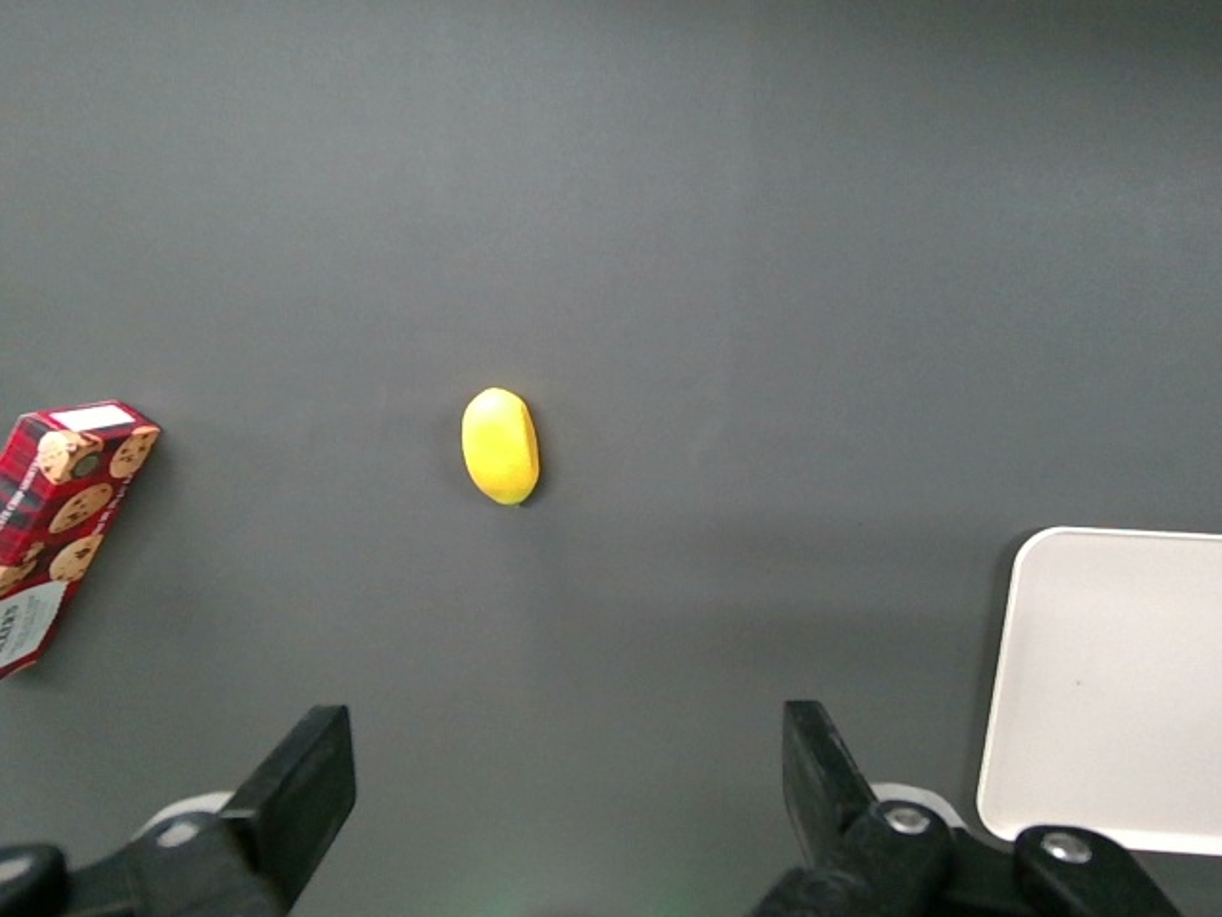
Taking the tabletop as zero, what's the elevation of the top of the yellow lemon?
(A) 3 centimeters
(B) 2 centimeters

(A) 3 centimeters

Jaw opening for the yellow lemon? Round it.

5 centimeters

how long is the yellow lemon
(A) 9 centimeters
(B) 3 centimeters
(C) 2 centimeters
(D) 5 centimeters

(A) 9 centimeters

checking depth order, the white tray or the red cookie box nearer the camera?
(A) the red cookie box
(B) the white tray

(A) the red cookie box

